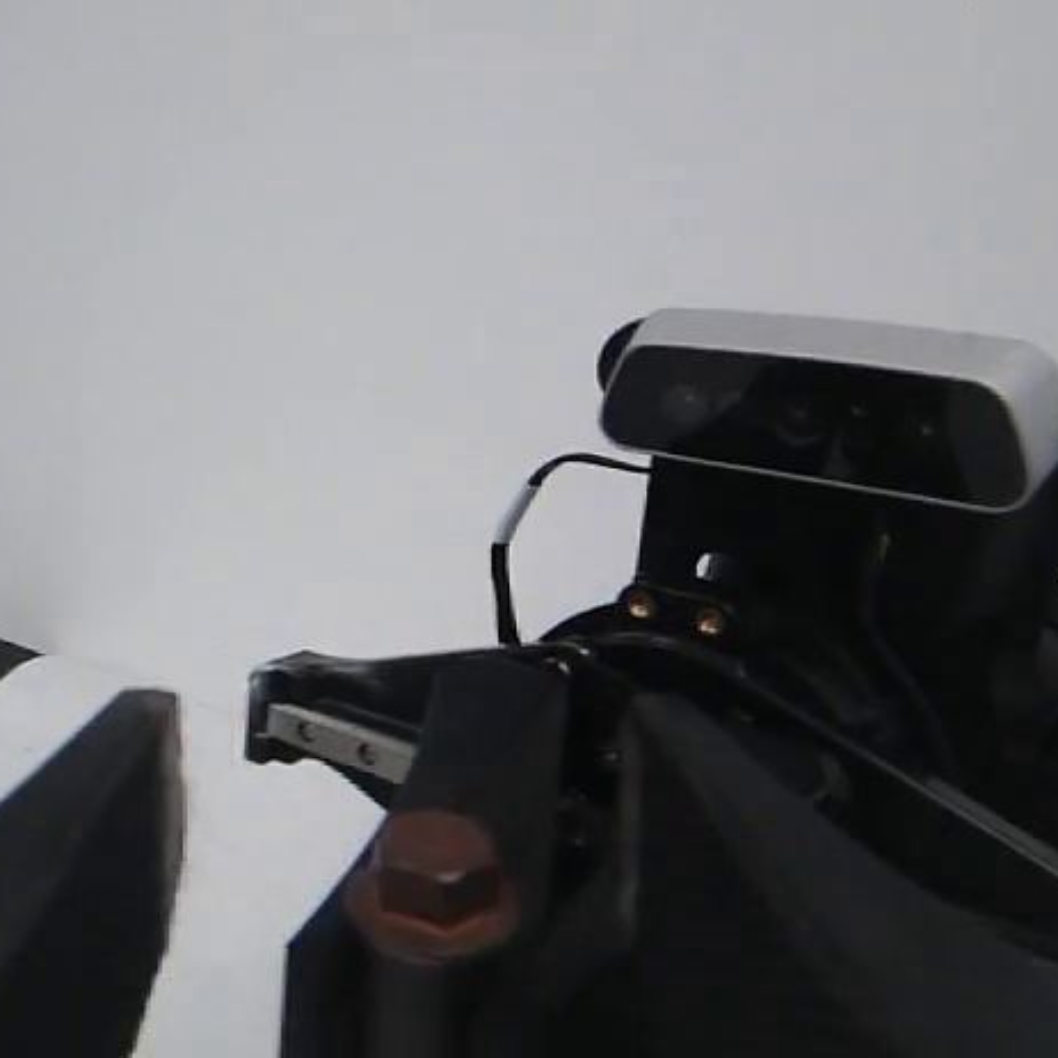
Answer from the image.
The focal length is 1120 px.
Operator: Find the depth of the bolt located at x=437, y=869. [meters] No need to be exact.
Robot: 0.13m
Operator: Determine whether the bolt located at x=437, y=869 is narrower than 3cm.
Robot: Yes
